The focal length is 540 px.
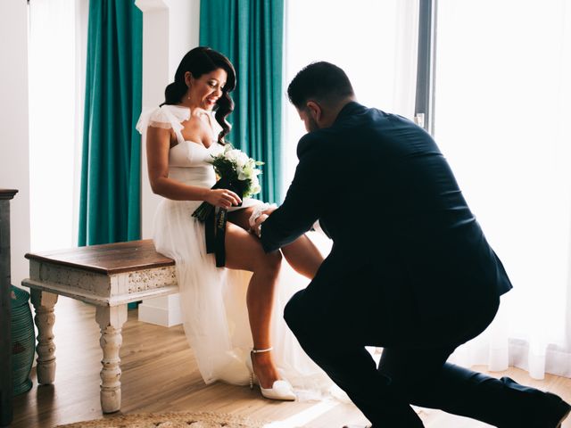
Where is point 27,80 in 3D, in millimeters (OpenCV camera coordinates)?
(-1256, -649, 2607)

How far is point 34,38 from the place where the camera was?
4.79m

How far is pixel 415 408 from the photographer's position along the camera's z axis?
2.22 metres

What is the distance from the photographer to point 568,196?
8.27 ft

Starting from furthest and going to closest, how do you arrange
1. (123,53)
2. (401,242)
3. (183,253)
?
(123,53) > (183,253) > (401,242)

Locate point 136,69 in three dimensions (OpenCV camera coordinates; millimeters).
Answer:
(-1050, -1019, 3766)

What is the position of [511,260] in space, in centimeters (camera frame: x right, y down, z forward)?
(113, 23, 268)

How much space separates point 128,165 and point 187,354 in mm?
1682

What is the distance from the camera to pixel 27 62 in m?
2.61

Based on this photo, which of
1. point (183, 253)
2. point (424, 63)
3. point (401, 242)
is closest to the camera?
point (401, 242)

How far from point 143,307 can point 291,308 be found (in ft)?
7.23

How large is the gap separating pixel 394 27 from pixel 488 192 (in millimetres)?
1055

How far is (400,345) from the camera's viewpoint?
57.6 inches

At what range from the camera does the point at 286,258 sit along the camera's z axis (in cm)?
233

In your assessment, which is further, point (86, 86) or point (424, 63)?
point (86, 86)

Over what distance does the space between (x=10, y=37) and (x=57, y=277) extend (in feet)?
3.84

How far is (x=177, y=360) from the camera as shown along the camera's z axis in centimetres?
279

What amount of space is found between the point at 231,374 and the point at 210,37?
229cm

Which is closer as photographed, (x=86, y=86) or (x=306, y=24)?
(x=306, y=24)

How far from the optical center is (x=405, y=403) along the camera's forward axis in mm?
1572

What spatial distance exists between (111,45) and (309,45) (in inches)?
62.5

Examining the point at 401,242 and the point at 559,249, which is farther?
the point at 559,249

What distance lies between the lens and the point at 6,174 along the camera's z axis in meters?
2.55
